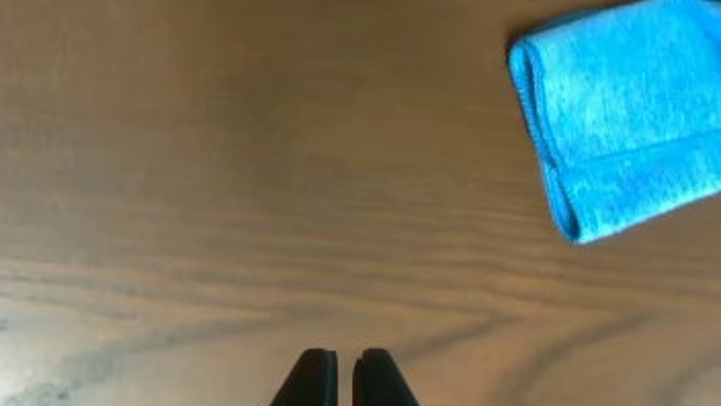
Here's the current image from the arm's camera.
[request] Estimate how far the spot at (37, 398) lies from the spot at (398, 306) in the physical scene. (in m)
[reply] 0.156
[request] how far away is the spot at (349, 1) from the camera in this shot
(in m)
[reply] 0.300
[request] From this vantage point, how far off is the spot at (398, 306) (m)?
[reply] 0.314
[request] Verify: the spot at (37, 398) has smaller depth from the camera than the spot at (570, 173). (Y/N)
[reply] Y
